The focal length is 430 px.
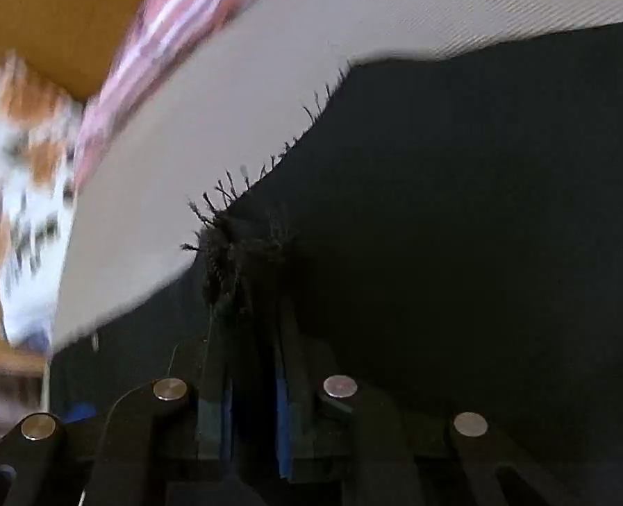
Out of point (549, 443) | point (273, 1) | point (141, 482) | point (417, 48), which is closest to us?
point (141, 482)

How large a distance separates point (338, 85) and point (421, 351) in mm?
178

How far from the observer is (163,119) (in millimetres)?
484

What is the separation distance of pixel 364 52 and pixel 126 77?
39.2cm

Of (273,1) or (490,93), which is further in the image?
(273,1)

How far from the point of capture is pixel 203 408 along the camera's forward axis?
0.08 metres

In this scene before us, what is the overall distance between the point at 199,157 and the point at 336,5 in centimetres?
18.7

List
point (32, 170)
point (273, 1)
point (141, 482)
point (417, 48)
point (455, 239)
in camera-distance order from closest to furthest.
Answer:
point (141, 482) → point (455, 239) → point (417, 48) → point (273, 1) → point (32, 170)

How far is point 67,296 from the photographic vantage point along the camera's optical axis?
0.61 meters

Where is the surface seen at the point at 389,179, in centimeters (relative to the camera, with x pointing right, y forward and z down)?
(4.0, 21.2, -3.6)

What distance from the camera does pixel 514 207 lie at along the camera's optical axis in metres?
0.16

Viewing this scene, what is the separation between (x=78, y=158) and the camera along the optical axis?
0.68m

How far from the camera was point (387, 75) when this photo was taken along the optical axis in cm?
23.4

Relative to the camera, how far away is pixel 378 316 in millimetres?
190

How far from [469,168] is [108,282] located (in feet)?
1.46

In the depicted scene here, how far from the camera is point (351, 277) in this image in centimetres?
20.6

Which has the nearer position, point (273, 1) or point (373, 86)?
point (373, 86)

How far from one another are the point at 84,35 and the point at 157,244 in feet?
1.72

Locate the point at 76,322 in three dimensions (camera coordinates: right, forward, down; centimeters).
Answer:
(-33.1, 54.5, 10.9)

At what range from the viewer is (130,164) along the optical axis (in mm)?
532

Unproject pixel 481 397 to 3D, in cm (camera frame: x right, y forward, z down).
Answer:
(6.6, 14.8, 5.6)

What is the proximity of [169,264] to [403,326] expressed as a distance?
0.835 feet

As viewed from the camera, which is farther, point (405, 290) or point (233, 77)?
point (233, 77)
